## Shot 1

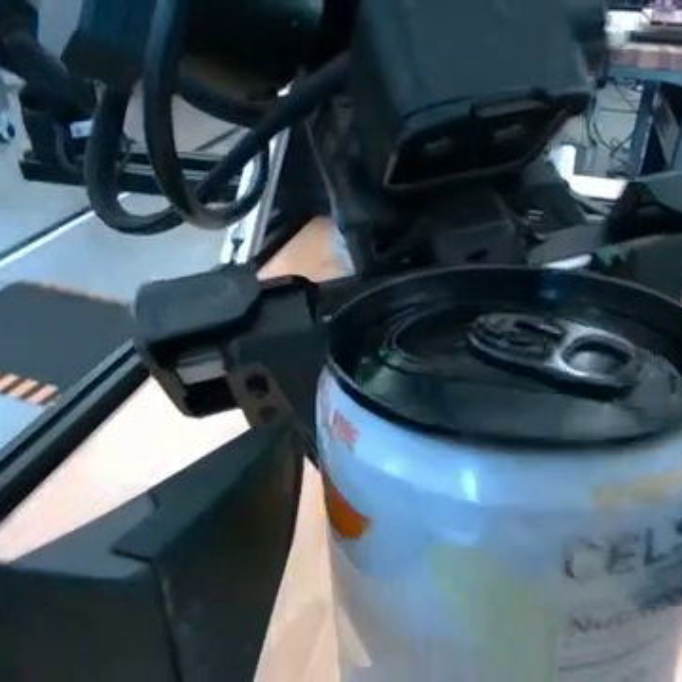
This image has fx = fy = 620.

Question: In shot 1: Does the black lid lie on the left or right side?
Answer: Right

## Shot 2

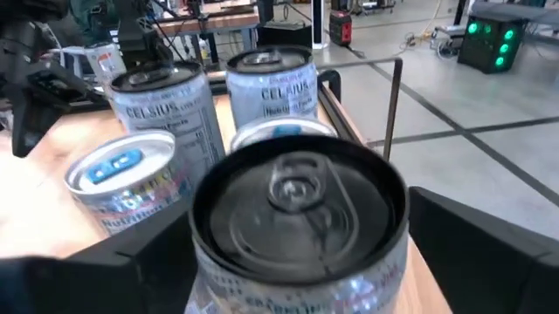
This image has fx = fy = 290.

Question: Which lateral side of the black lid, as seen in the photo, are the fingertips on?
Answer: Right

